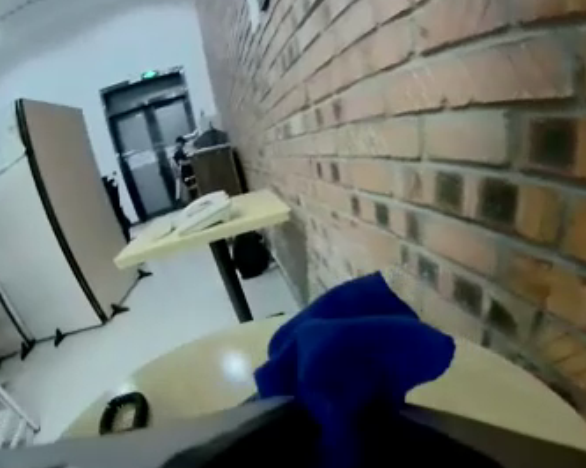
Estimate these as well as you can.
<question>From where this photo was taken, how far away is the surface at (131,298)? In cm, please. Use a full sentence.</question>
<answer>From the viewpoint of this photo, the surface at (131,298) is 229.0 centimetres away.</answer>
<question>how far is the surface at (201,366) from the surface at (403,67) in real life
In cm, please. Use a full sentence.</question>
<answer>From the surface at (403,67) to the surface at (201,366) it is 45.7 centimetres.</answer>
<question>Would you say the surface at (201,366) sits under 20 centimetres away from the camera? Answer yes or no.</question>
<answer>No</answer>
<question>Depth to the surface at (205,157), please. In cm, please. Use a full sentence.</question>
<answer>In this image, the depth of the surface at (205,157) is roughly 276.8 centimetres.</answer>
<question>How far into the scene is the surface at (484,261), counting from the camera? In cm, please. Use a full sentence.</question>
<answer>The surface at (484,261) lies at roughly 24.1 centimetres from the camera.</answer>
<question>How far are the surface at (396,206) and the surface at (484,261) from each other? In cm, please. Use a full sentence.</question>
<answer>As the crow flies, the surface at (396,206) to the surface at (484,261) is 16.7 centimetres.</answer>
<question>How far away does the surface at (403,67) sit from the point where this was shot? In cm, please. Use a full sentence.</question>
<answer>The surface at (403,67) lies at roughly 28.5 centimetres from the camera.</answer>
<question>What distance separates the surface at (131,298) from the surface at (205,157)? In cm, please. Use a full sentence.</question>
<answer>distance from the surface at (131,298) to the surface at (205,157) is roughly 155.5 centimetres</answer>
